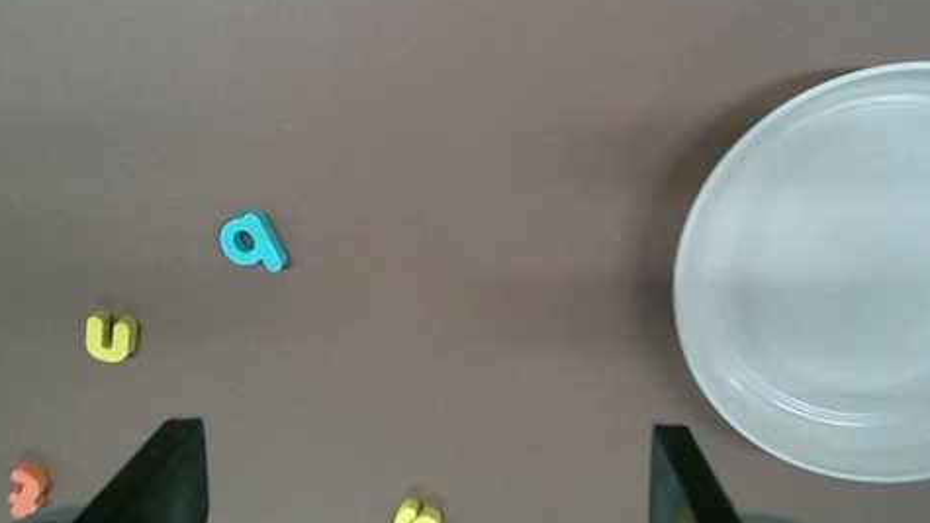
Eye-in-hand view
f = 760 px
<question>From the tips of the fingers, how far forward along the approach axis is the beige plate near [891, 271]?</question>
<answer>Approximately 19 centimetres</answer>
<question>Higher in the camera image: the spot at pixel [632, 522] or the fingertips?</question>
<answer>The fingertips</answer>
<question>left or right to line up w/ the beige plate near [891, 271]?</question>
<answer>Right</answer>
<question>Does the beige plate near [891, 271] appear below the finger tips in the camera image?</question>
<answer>No</answer>
